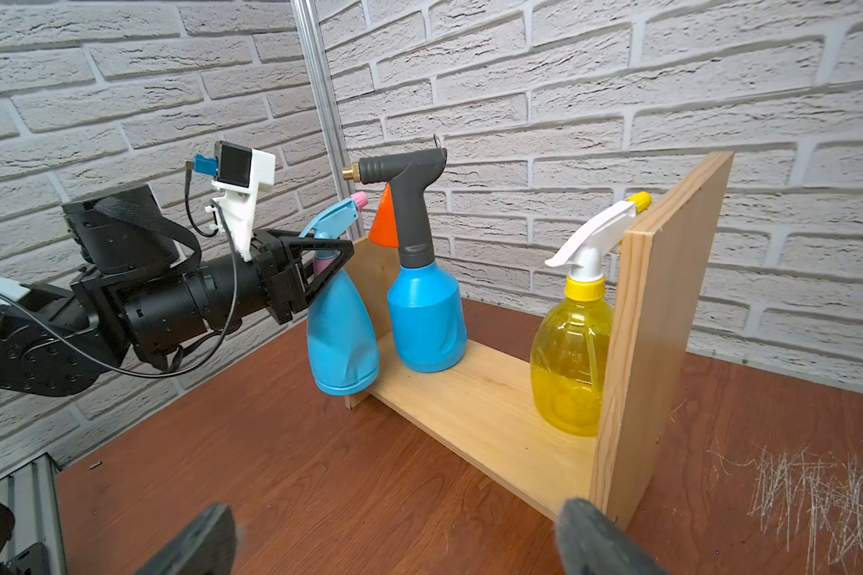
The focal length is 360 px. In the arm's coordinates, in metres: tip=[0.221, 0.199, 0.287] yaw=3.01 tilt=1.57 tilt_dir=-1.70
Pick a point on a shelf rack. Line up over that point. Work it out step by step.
Shelf rack: pixel (482, 412)
Going straight down, the gripper lands: below the picture
Gap right in the picture ≈ 0.052 m
Gap up in the picture ≈ 0.255 m
Picture right, in the arm's axes = (cos(yaw), sin(yaw)) = (cos(3.01), sin(3.01)) = (-0.991, 0.131)
Picture up, in the arm's axes = (-sin(yaw), cos(yaw)) = (-0.131, -0.991)
Move = gap right * picture right + gap up * picture up = 0.052 * (-0.991, 0.131) + 0.255 * (-0.131, -0.991) = (-0.085, -0.246) m
Target = tip + move = (0.221, 0.199) + (-0.085, -0.246) = (0.136, -0.047) m
Length of the move = sqrt((-0.085)^2 + (-0.246)^2) = 0.260 m
Already lined up (within 0.02 m)? 0.260 >= 0.02, so no
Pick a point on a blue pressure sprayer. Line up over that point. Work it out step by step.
Blue pressure sprayer: pixel (426, 323)
Going straight down, the gripper lands: below the picture
Gap right in the picture ≈ 0.004 m
Gap up in the picture ≈ 0.325 m
Picture right, in the arm's axes = (cos(yaw), sin(yaw)) = (cos(3.01), sin(3.01)) = (-0.991, 0.131)
Picture up, in the arm's axes = (-sin(yaw), cos(yaw)) = (-0.131, -0.991)
Move = gap right * picture right + gap up * picture up = 0.004 * (-0.991, 0.131) + 0.325 * (-0.131, -0.991) = (-0.047, -0.322) m
Target = tip + move = (0.221, 0.199) + (-0.047, -0.322) = (0.174, -0.123) m
Length of the move = sqrt((-0.047)^2 + (-0.322)^2) = 0.325 m
Already lined up (within 0.02 m)? 0.325 >= 0.02, so no
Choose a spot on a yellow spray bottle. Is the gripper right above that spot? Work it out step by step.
Yellow spray bottle: pixel (568, 363)
Going straight down, the gripper lands: below the picture
Gap right in the picture ≈ 0.131 m
Gap up in the picture ≈ 0.218 m
Picture right, in the arm's axes = (cos(yaw), sin(yaw)) = (cos(3.01), sin(3.01)) = (-0.991, 0.131)
Picture up, in the arm's axes = (-sin(yaw), cos(yaw)) = (-0.131, -0.991)
Move = gap right * picture right + gap up * picture up = 0.131 * (-0.991, 0.131) + 0.218 * (-0.131, -0.991) = (-0.158, -0.199) m
Target = tip + move = (0.221, 0.199) + (-0.158, -0.199) = (0.063, 0.000) m
Length of the move = sqrt((-0.158)^2 + (-0.199)^2) = 0.254 m
Lined up (within 0.02 m)? 0.254 >= 0.02, so no
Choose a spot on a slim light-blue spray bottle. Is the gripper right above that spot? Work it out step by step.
Slim light-blue spray bottle: pixel (344, 335)
Going straight down, the gripper lands: below the picture
Gap right in the picture ≈ -0.088 m
Gap up in the picture ≈ 0.297 m
Picture right, in the arm's axes = (cos(yaw), sin(yaw)) = (cos(3.01), sin(3.01)) = (-0.991, 0.131)
Picture up, in the arm's axes = (-sin(yaw), cos(yaw)) = (-0.131, -0.991)
Move = gap right * picture right + gap up * picture up = -0.088 * (-0.991, 0.131) + 0.297 * (-0.131, -0.991) = (0.048, -0.306) m
Target = tip + move = (0.221, 0.199) + (0.048, -0.306) = (0.269, -0.107) m
Length of the move = sqrt(0.048^2 + (-0.306)^2) = 0.310 m
Lined up (within 0.02 m)? 0.310 >= 0.02, so no
